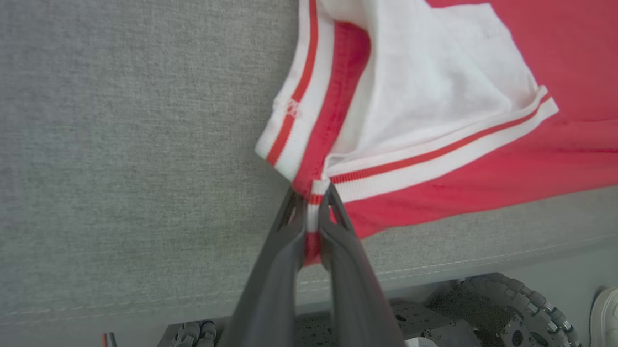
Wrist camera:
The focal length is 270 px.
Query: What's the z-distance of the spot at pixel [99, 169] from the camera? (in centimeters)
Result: 10.7 cm.
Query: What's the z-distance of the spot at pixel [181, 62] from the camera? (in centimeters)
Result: 11.2 cm.
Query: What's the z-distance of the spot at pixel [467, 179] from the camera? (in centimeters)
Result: 15.0 cm.
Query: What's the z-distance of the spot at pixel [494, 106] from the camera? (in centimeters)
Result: 14.3 cm.
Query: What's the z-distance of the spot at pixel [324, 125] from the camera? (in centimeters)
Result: 11.7 cm.
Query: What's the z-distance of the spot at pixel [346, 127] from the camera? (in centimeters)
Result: 11.7 cm.
